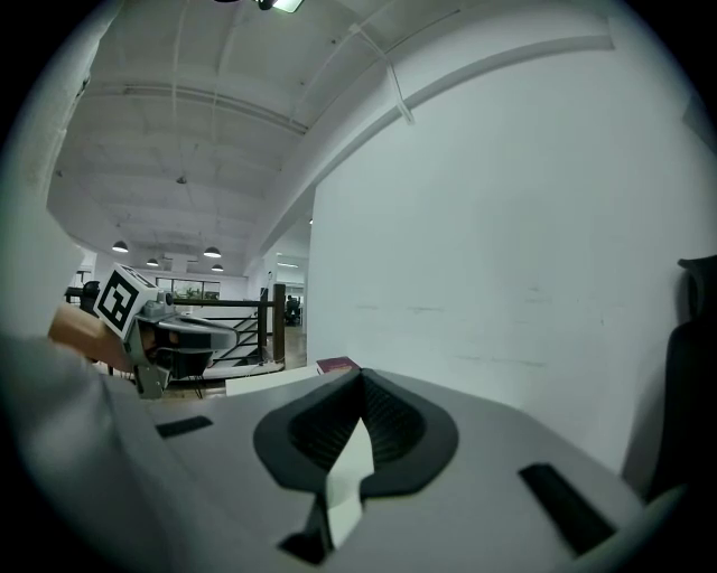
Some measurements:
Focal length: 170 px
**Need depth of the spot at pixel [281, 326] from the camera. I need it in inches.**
91.9

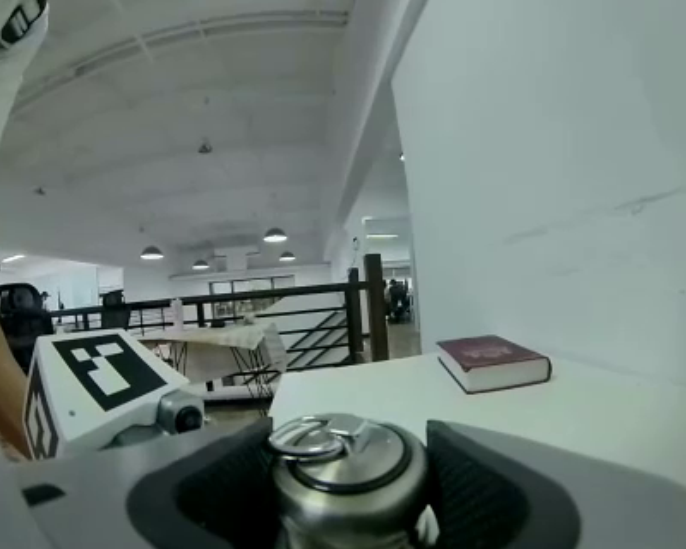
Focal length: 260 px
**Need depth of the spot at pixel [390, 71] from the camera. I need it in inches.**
51.1

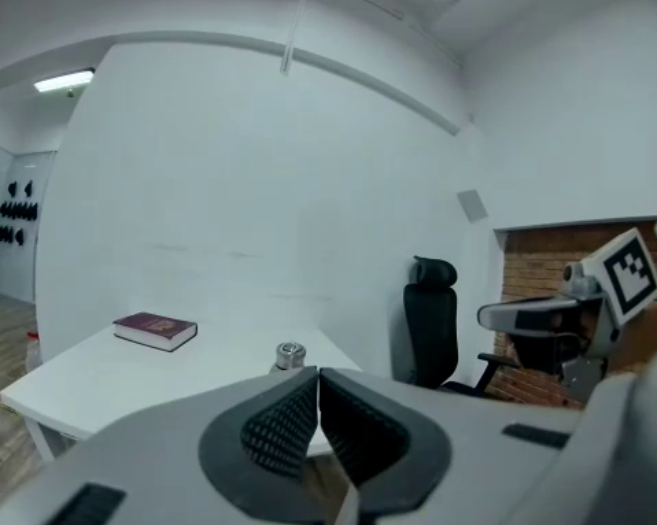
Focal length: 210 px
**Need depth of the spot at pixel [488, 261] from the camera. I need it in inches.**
48.9

